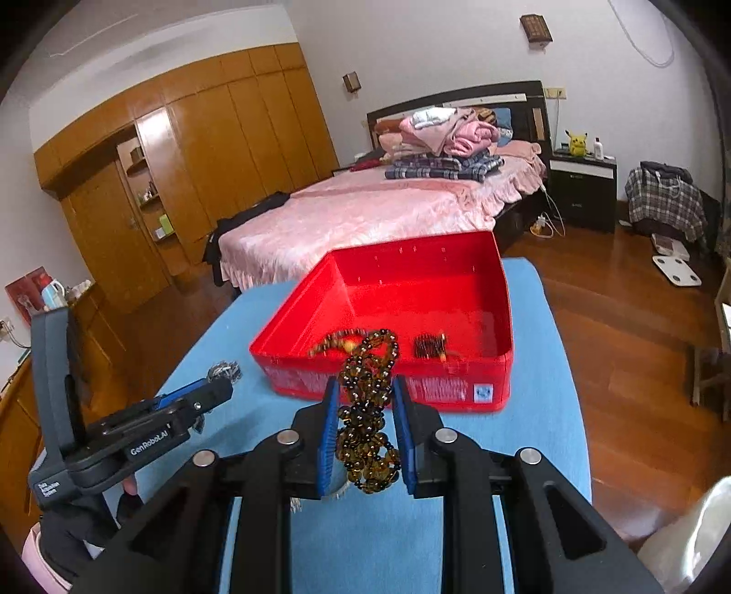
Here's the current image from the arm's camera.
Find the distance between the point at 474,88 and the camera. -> 161.2 centimetres.
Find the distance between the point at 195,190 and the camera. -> 243.8 centimetres.
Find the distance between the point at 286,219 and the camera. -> 127.7 centimetres.
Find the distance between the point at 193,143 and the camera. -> 221.3 centimetres.
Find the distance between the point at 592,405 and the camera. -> 59.2 centimetres.
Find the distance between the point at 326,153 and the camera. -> 332.8 centimetres.
